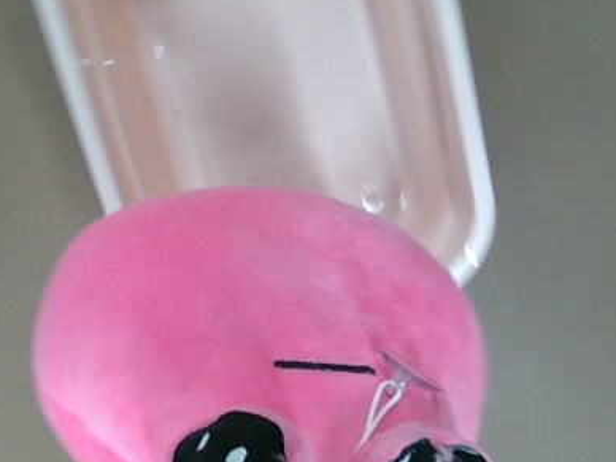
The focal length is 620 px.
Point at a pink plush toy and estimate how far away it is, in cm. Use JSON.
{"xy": [245, 346], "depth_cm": 19.0}
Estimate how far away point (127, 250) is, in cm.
21.7
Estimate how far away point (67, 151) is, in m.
0.514
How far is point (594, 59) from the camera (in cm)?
48.2
